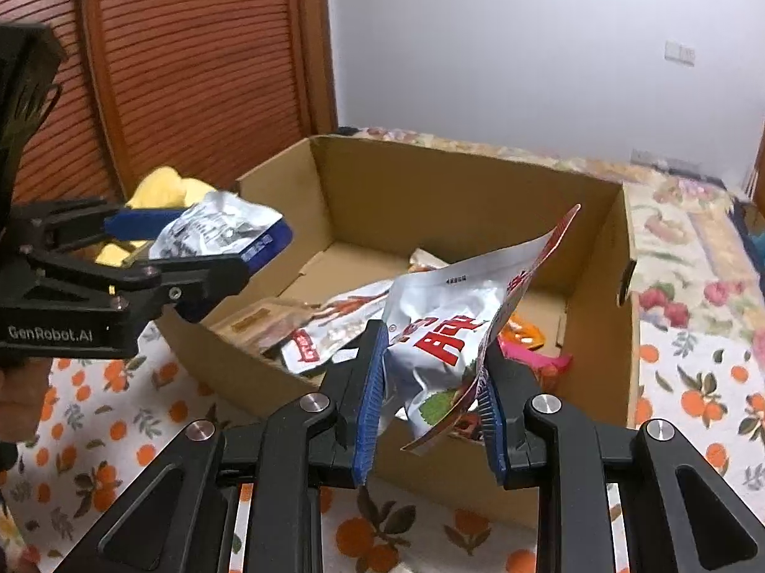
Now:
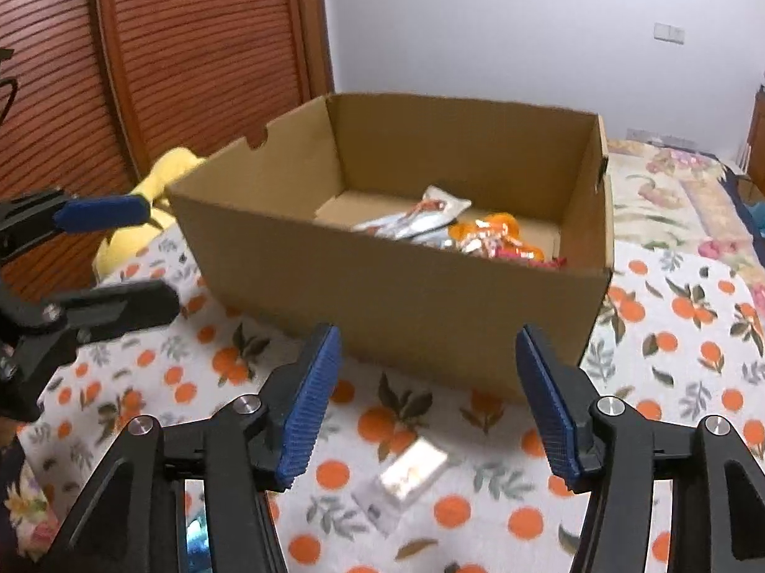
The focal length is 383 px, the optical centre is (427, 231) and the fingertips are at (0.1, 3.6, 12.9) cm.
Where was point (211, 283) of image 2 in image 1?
[181, 352]
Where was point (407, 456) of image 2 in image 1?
out of view
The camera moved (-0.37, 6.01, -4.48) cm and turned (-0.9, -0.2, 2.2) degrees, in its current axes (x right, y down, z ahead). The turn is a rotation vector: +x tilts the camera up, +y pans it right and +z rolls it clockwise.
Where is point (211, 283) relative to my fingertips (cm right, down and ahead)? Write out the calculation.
Same point in image 1: (181, 352)
Lens distortion: too large to triangulate
Estimated depth ≈ 29.6 cm
Right of the camera ≈ -18.9 cm
Down from the camera ≈ 4.5 cm
Offset = (right, down, depth) − fingertips = (-18.9, 4.5, 29.6) − (0.1, 3.6, 12.9) = (-19.0, 0.9, 16.7) cm
Between the fingers? no
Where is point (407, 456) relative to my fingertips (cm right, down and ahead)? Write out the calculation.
Same point in image 1: out of view, so can't triangulate
Estimated depth ≈ 18.9 cm
Right of the camera ≈ -1.1 cm
Down from the camera ≈ 12.7 cm
Offset = (right, down, depth) − fingertips = (-1.1, 12.7, 18.9) − (0.1, 3.6, 12.9) = (-1.2, 9.1, 6.0) cm
Between the fingers? no
